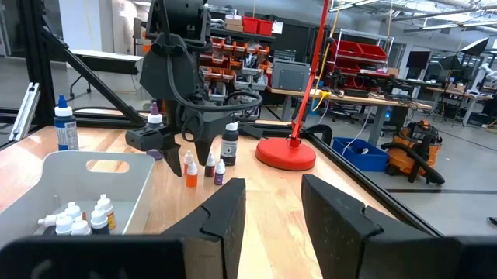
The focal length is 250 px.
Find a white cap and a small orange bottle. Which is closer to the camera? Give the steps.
White cap: at (80, 228), depth: about 28.0 cm
Small orange bottle: at (192, 173), depth: about 44.2 cm
Depths: 28.0 < 44.2
Answer: white cap
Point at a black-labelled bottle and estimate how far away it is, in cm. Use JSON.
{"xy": [231, 136], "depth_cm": 52.5}
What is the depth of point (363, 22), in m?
5.00
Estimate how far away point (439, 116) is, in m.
5.08
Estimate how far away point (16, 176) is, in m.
0.41
